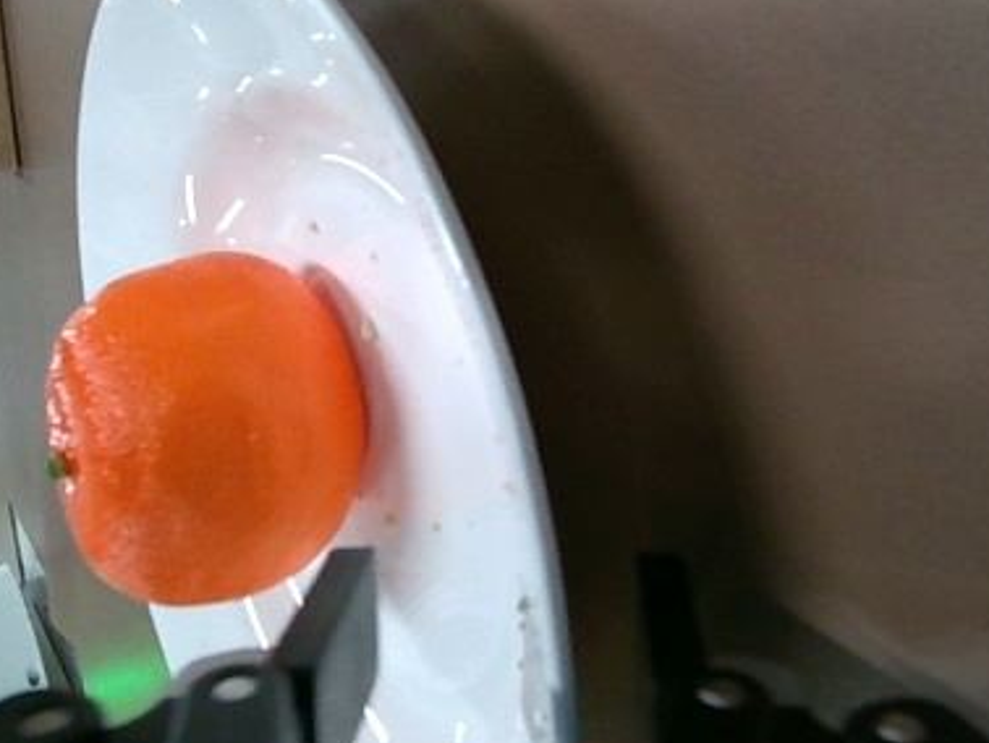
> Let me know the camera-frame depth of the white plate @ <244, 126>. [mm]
About 223 mm.
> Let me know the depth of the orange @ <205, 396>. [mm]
About 192 mm.
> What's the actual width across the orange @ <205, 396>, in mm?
My estimate is 63 mm.
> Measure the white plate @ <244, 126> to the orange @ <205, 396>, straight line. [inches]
It comes to 2.5 in.
